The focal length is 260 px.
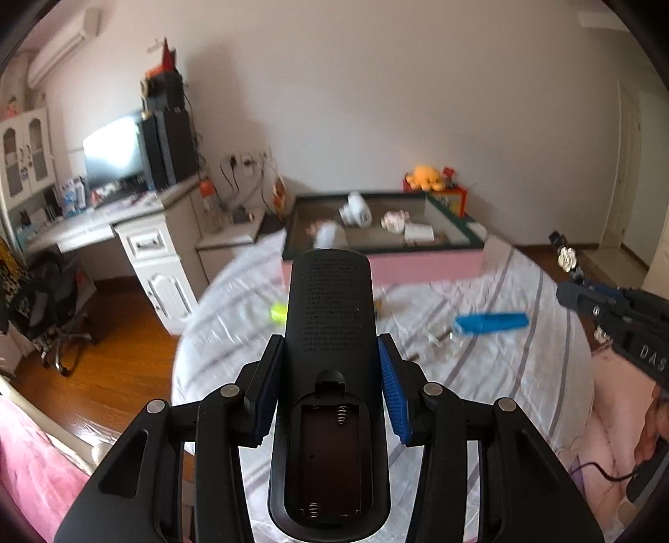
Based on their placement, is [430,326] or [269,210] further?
[269,210]

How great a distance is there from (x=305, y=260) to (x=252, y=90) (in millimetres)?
1337

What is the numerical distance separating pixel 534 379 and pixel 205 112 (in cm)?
155.9

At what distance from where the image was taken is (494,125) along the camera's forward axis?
116.2cm

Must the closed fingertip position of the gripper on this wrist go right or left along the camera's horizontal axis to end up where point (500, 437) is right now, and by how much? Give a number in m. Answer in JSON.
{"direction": "right", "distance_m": 0.048}

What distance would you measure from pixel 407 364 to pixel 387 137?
4.592ft

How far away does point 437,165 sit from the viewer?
1.32m

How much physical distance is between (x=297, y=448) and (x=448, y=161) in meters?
1.60

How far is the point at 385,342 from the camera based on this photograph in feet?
0.34

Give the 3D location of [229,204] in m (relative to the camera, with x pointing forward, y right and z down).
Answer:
(1.351, -0.556, -0.400)

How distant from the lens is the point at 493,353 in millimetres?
224

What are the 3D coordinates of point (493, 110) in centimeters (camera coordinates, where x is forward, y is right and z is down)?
(110.5, 102.3, -101.6)

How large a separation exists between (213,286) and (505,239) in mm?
2008

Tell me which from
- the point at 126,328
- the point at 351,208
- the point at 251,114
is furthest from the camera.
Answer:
the point at 126,328

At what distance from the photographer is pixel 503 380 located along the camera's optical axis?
194 millimetres

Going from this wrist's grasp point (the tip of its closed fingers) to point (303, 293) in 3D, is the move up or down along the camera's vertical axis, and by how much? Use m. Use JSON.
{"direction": "up", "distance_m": 0.026}

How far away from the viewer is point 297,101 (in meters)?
1.09

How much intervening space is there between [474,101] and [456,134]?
0.891ft

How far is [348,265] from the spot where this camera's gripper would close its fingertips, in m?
0.04

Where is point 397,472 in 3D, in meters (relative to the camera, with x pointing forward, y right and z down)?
(0.143, 0.050, 0.145)

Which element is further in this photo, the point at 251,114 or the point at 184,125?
the point at 251,114

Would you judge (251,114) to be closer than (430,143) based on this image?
Yes

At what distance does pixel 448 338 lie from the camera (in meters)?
0.25

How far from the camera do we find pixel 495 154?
126.7 cm

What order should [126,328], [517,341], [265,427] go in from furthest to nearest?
[126,328], [517,341], [265,427]

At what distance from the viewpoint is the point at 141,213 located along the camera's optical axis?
81.2 cm

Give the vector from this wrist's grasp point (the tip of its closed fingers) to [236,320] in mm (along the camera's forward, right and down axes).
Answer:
(158, -107, 19)
